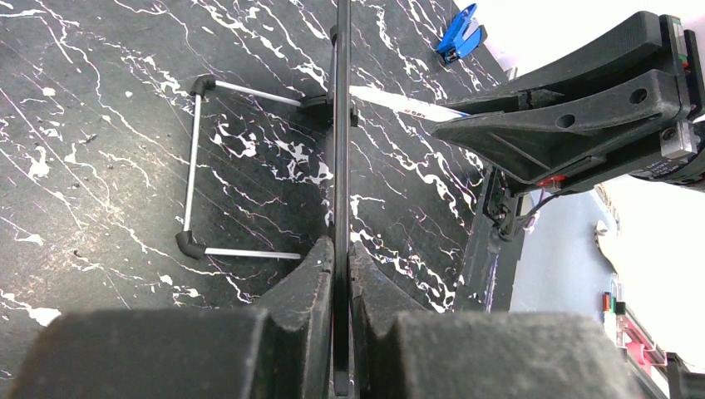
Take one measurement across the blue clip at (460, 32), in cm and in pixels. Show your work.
Actual size ≈ 5.9 cm
Edges: (451, 22), (474, 49)
Apparent size = √((474 − 451)² + (49 − 22)²) = 35 px
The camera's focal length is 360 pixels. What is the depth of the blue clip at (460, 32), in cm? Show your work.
Distance from the camera = focal length × actual size ÷ apparent size = 360 × 5.9 ÷ 35 = 60.7 cm
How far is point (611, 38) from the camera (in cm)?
19.0
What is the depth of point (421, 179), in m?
0.476
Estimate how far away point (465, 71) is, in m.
0.619
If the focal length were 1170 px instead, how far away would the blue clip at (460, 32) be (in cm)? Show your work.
Distance from the camera = focal length × actual size ÷ apparent size = 1170 × 5.9 ÷ 35 = 197.2 cm
